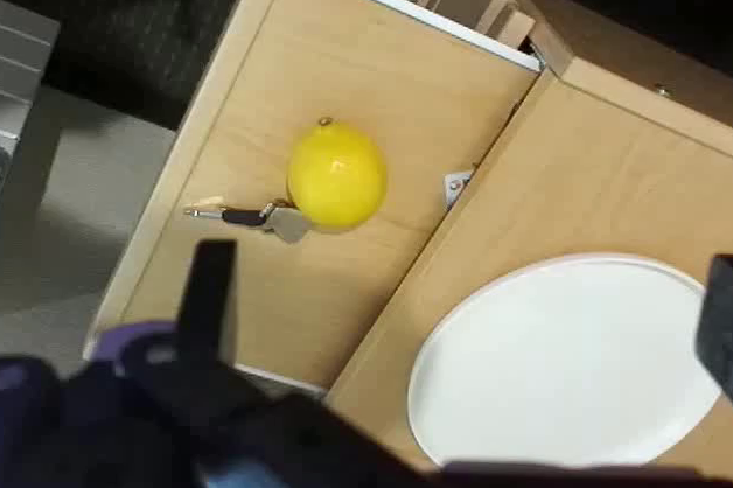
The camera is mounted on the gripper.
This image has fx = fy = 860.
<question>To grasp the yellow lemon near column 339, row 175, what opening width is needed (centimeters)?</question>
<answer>approx. 7.2 centimeters</answer>
